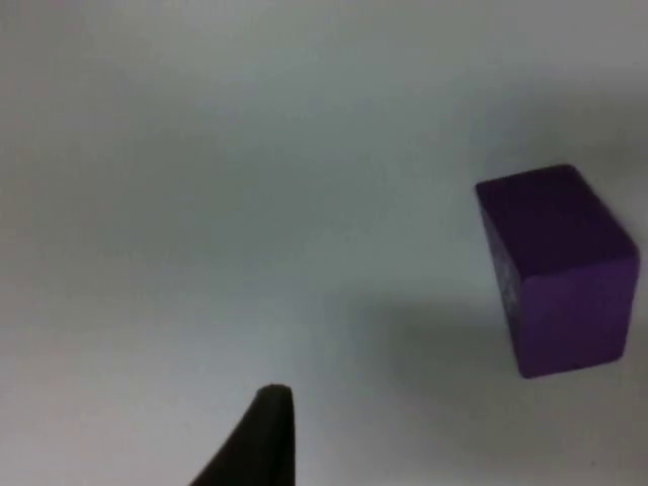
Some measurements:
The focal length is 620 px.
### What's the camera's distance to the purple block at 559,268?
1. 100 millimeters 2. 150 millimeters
2. 150 millimeters

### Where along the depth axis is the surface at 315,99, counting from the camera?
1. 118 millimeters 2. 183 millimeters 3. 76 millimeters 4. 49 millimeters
2. 183 millimeters

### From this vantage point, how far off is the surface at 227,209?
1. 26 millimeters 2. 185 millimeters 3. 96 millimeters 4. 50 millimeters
2. 185 millimeters

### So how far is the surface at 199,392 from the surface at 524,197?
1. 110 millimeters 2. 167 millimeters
1. 110 millimeters

